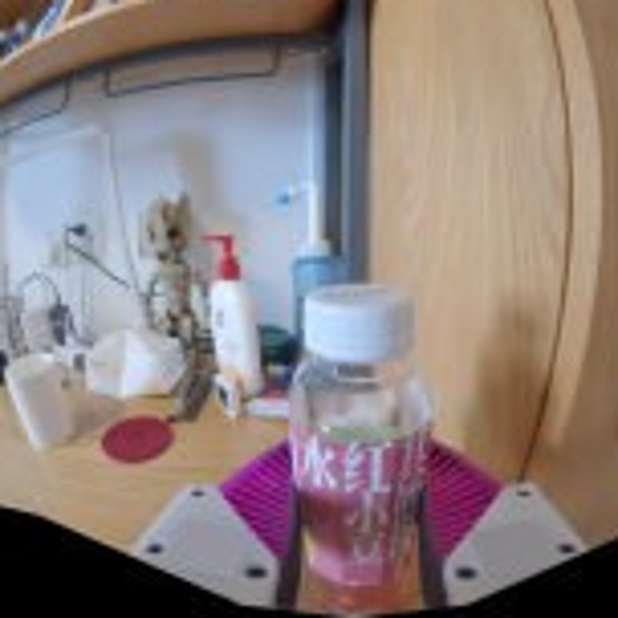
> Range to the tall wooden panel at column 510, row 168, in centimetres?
About 16.4 cm.
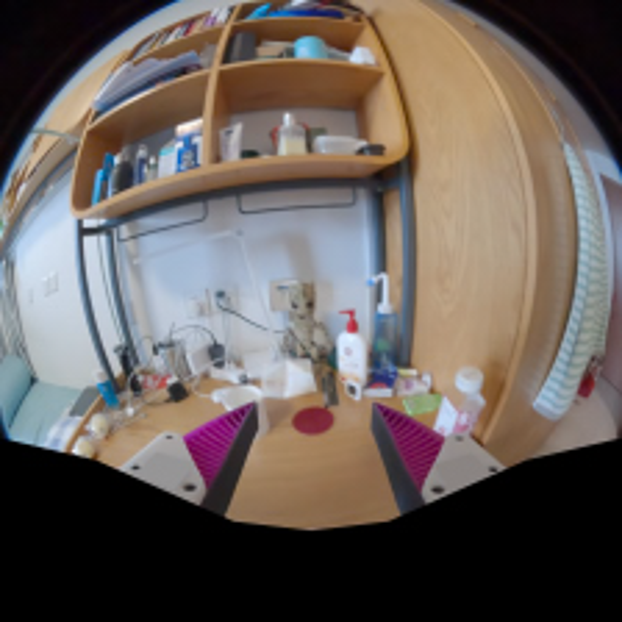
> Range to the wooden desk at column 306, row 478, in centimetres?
About 32.8 cm.
